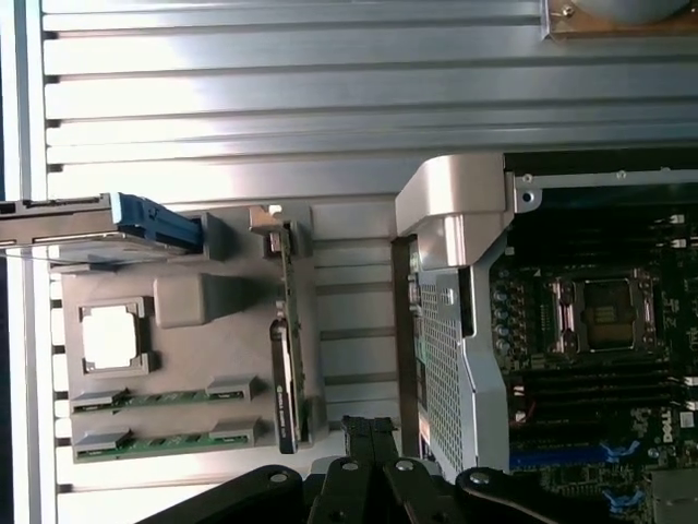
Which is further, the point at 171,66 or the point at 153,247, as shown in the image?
the point at 171,66

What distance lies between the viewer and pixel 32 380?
14.58 inches

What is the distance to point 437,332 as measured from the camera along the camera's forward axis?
11.19 inches

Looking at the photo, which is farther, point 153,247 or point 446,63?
point 446,63

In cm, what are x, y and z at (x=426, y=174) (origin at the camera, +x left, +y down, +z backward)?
(-4.1, -4.8, -22.3)

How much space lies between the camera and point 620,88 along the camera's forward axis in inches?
15.60

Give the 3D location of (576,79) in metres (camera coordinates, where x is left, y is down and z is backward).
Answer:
(-0.212, -0.175, -0.395)

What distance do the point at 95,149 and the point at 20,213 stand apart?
185 millimetres

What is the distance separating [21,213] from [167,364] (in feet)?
0.598

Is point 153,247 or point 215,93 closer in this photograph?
point 153,247

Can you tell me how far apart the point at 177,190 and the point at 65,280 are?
12.2 centimetres

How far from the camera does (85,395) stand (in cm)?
35.4

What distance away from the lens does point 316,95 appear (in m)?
0.388

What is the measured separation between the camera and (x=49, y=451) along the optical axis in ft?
1.209

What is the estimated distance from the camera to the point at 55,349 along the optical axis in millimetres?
373

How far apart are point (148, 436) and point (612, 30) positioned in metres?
0.549

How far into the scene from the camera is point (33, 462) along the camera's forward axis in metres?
0.368
